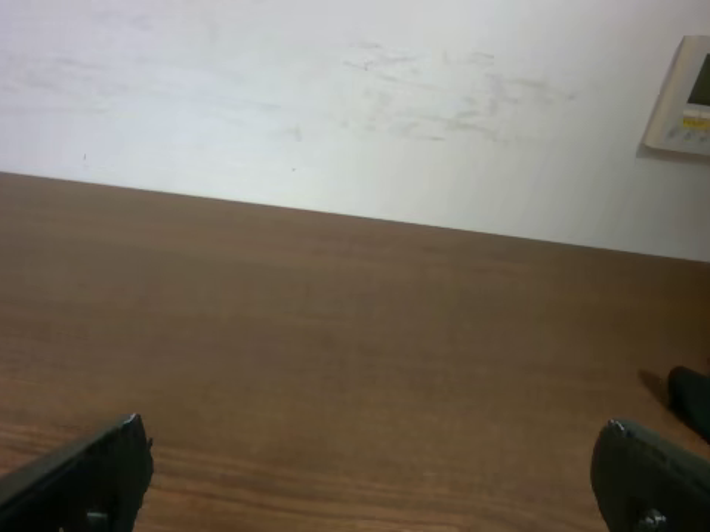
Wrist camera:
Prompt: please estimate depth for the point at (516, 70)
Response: 53.1 cm

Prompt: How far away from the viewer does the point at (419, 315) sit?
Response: 45.5 cm

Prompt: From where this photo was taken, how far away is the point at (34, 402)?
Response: 32.0 cm

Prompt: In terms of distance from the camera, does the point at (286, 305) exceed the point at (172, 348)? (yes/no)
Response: yes

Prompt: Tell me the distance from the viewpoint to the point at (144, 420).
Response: 31.6 cm

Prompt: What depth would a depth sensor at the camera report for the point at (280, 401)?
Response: 34.3 cm

